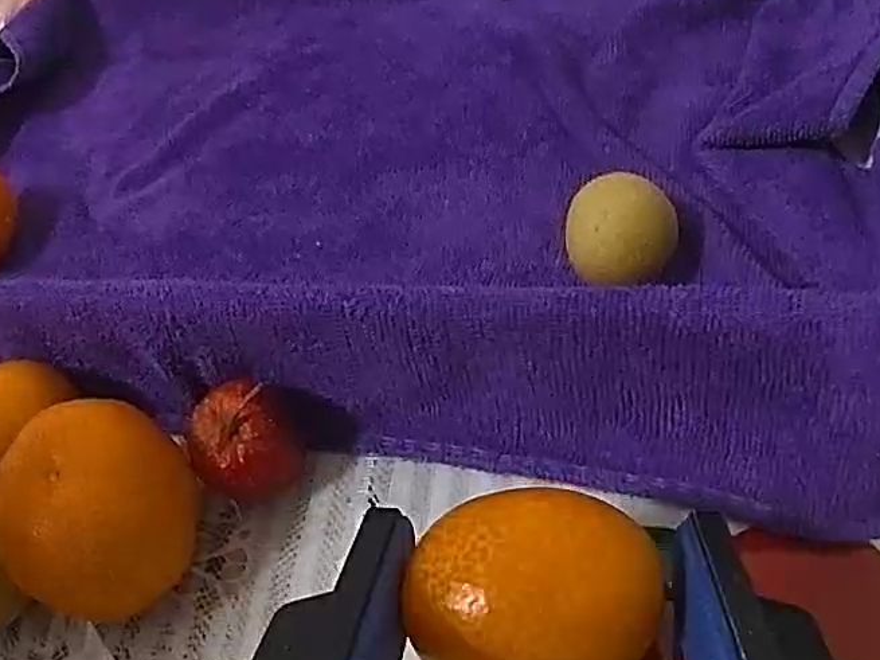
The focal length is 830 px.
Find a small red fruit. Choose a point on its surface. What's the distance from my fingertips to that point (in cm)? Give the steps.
Where the fingertips would meet: pixel (550, 550), depth ≈ 12.9 cm
Small red fruit: pixel (246, 438), depth ≈ 14.5 cm
Forward = object depth - fingertip depth = 14.5 - 12.9 = 1.6 cm
Right of the fingertips ≈ -5.6 cm
Down from the fingertips ≈ -1.5 cm
Distance = √(forward² + right² + down²) = √(1.6² + (-5.6)² + (-1.5)²) = 6.0 cm
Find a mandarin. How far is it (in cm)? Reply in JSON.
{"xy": [535, 600], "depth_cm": 10.0}
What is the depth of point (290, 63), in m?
0.268
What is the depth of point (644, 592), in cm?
10.4
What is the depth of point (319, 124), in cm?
23.8
